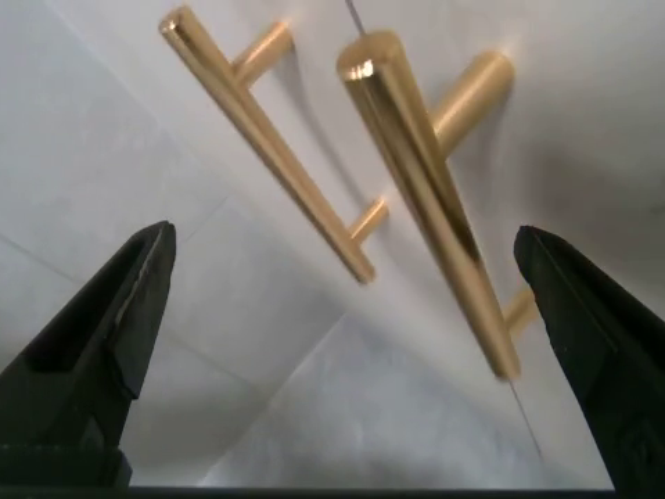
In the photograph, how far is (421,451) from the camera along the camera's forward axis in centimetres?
70.5

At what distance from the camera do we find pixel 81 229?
51.6 cm

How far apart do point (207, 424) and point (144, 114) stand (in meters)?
0.55

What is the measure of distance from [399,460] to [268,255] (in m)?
0.38

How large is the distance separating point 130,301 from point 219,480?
0.88 metres

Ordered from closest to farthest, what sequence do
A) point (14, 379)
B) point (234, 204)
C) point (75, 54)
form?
point (14, 379) < point (75, 54) < point (234, 204)

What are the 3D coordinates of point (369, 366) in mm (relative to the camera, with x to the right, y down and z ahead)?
(65, 210, 815)

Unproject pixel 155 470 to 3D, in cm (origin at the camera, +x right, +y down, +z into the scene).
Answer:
(-30.7, 38.4, 77.0)

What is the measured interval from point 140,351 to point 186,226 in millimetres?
521

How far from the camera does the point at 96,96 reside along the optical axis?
459 mm

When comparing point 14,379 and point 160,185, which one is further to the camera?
point 160,185

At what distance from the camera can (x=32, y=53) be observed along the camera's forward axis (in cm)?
40.8

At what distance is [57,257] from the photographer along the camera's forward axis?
51.3 cm

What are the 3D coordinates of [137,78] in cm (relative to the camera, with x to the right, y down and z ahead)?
(-18.7, -16.4, 42.5)

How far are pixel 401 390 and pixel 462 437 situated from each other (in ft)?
0.40

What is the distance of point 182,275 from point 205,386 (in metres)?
0.23

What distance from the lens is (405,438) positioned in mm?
725

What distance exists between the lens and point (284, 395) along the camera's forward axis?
86.3 centimetres

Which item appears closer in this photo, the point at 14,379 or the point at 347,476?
the point at 14,379

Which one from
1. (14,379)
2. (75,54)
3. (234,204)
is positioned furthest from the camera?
(234,204)

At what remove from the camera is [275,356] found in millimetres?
825

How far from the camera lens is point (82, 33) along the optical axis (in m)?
0.42
